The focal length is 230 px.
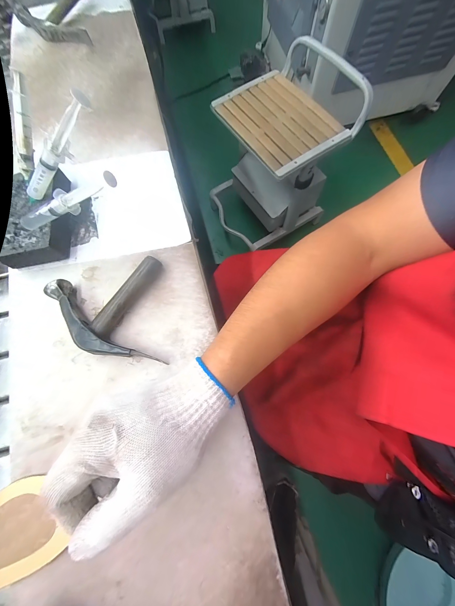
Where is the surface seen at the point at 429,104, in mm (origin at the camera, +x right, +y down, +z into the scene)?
(1086, -1067, 1232)

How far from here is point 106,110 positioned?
396 millimetres

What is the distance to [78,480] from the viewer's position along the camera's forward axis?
0.509 ft

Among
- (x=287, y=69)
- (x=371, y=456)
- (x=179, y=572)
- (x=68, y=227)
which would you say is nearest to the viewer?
(x=179, y=572)

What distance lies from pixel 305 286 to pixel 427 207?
4.45 inches

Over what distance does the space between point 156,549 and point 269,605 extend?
0.111 metres

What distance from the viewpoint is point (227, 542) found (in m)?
0.220

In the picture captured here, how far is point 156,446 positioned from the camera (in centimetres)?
16.4

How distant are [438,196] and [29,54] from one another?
737 mm

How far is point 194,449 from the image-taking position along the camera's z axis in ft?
0.584

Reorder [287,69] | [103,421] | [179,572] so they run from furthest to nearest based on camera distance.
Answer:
[287,69], [179,572], [103,421]

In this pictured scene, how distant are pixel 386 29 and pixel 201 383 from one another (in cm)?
143.0

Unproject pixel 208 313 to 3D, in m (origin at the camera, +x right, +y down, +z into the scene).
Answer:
(-0.024, 0.013, 0.285)

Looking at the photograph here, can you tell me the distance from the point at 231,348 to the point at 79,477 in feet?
0.454

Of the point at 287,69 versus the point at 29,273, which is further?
the point at 287,69

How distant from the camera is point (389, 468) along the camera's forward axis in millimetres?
288

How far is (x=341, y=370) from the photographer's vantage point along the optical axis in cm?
31.5

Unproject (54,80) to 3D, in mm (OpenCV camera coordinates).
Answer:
(-321, -413, 425)

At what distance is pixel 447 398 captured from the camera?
6.60 inches

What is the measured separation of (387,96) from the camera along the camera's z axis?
44.71 inches

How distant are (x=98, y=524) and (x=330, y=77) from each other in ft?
4.854

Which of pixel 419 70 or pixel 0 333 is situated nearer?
pixel 0 333

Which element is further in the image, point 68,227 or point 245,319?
point 68,227
